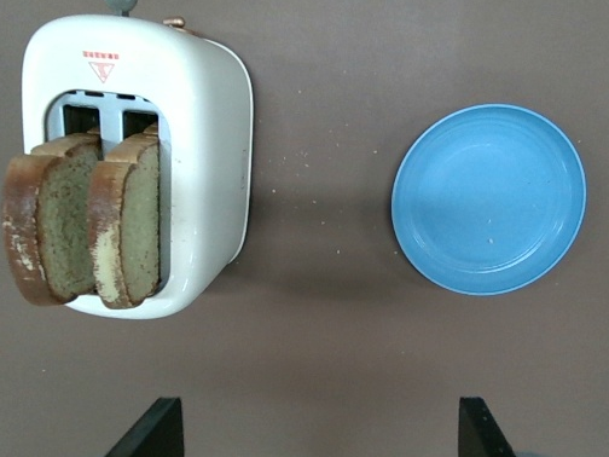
Query: how do i move the hand so it points straight at the toaster, left/right and up/down
Result: 0.146 m left and 0.153 m up, roughly.
Query: What planar nudge makes the fingers point straight at the blue plate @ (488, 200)?
Result: Shift 0.154 m right and 0.064 m up.
Query: How much do the fingers need to go left or right to get in line with the bread slice @ (48, 179)?
Result: Looks like 0.169 m left.
Query: If the hand keeps moving straight where it points, how far until the fingertips are level with the bread slice @ (48, 179)?
Result: Approx. 0.118 m.
